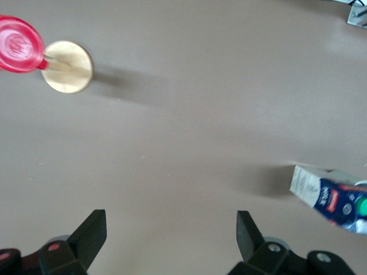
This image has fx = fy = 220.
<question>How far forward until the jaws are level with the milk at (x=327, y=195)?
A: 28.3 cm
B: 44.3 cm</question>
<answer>A</answer>
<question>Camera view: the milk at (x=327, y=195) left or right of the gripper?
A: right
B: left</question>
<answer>A</answer>
